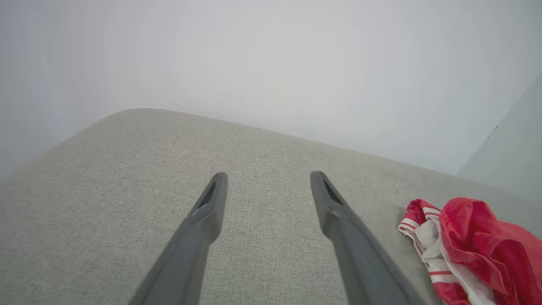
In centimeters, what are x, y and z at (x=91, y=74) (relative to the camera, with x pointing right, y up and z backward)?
(-47.7, 18.6, -53.7)

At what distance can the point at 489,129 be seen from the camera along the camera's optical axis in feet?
2.04

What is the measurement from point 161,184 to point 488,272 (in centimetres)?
35.8

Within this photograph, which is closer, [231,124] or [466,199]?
[466,199]

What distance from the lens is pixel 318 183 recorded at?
0.279 ft

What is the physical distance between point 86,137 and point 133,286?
10.53 inches

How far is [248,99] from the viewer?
1.881 feet

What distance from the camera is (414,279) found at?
20.9 cm

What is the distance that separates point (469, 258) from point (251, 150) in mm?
297

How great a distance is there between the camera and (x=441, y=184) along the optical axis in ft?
1.17

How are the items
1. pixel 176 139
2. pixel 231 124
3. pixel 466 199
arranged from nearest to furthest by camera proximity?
pixel 466 199, pixel 176 139, pixel 231 124

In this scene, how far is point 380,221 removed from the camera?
26.3 centimetres

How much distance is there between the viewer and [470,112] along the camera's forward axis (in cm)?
59.4

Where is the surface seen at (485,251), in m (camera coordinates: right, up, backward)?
(0.210, -0.105, -0.191)

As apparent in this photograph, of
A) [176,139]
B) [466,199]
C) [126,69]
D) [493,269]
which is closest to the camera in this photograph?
[493,269]

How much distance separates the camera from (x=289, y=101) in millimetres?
576

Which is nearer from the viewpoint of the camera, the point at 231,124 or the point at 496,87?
the point at 231,124

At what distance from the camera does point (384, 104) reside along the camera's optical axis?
22.89 inches

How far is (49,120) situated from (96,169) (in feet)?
1.88

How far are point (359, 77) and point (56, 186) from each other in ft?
2.02

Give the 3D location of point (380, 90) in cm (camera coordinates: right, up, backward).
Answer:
(29.8, 14.6, -56.2)

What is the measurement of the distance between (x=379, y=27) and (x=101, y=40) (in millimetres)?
673

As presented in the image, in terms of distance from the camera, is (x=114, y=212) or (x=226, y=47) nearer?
(x=114, y=212)
